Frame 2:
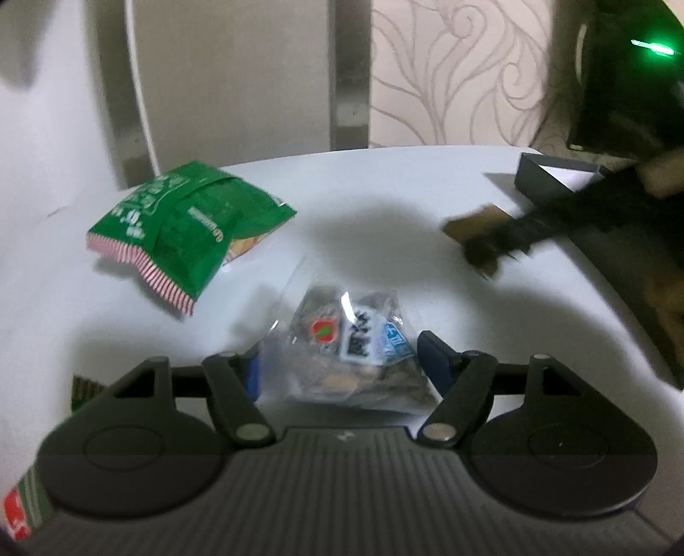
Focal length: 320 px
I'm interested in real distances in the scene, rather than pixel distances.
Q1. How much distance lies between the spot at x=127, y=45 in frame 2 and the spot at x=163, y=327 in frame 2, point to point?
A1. About 15.8 in, straight-line.

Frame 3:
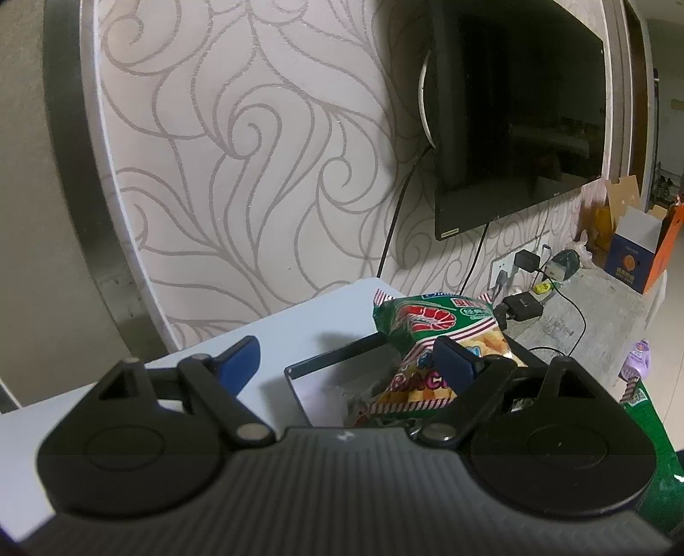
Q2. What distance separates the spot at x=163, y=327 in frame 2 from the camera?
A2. Looks like 7.0 in.

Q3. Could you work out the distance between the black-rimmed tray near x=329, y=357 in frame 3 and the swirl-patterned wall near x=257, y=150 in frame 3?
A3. My estimate is 11.7 in.

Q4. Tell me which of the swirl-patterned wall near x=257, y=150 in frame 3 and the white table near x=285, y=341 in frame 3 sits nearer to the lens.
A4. The white table.

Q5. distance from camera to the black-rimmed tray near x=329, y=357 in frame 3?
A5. Roughly 9.9 in from the viewpoint.

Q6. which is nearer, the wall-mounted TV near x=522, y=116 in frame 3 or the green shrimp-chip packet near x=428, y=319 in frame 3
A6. The green shrimp-chip packet.

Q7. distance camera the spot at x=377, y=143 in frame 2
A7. 21.3 in or so.

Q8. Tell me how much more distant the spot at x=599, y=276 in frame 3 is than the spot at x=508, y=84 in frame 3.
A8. 18.2 in farther.

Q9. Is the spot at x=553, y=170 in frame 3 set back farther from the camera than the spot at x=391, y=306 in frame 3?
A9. Yes.

